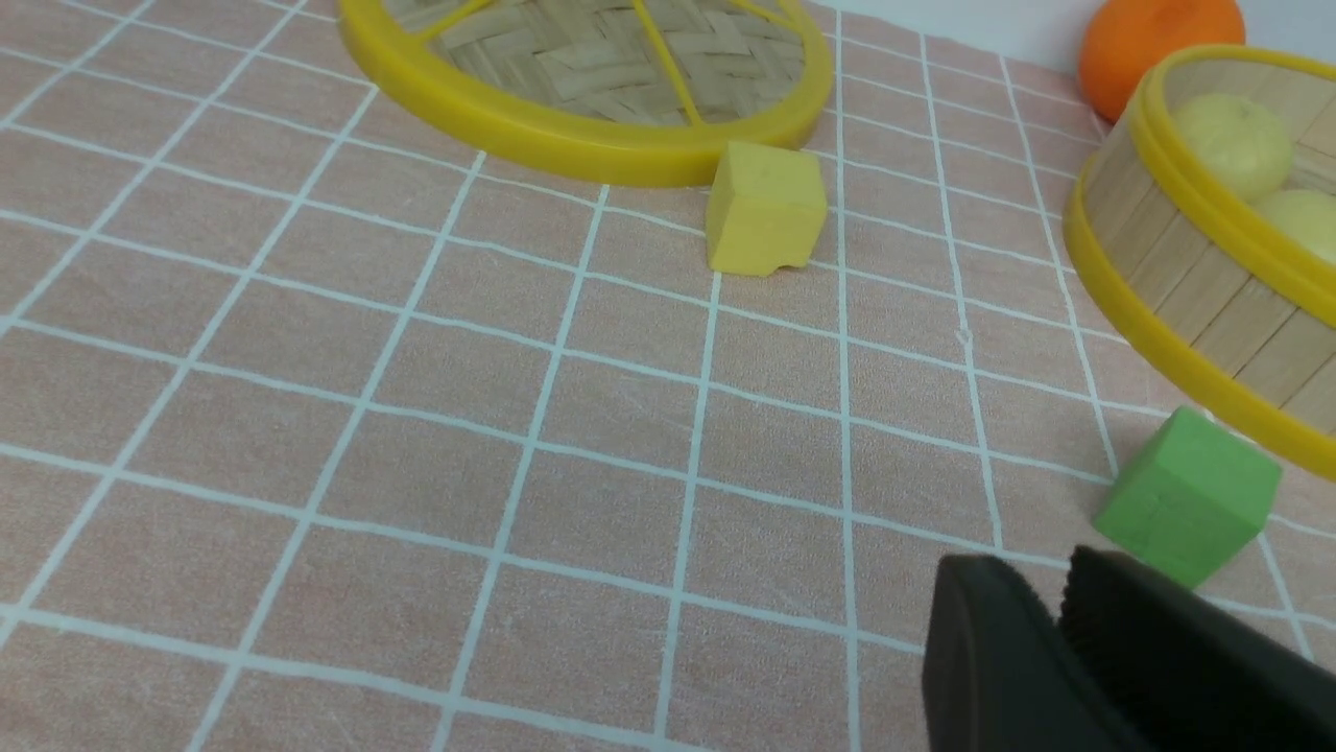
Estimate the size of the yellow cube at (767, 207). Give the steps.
Physical span ≈ 4.6 cm
Edge pixels: (756, 275), (777, 149)
Span in the image = sqrt((777 - 756)^2 + (275 - 149)^2) = 128 px
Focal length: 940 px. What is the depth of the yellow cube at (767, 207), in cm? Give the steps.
Distance = focal length * physical span / span in the image = 940 * 4.6 / 128 = 33.8 cm
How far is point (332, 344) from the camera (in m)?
0.276
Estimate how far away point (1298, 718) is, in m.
0.086
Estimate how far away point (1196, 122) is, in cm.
39.2
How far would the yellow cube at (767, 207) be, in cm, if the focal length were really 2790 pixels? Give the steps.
Distance = focal length * physical span / span in the image = 2790 * 4.6 / 128 = 100.3 cm
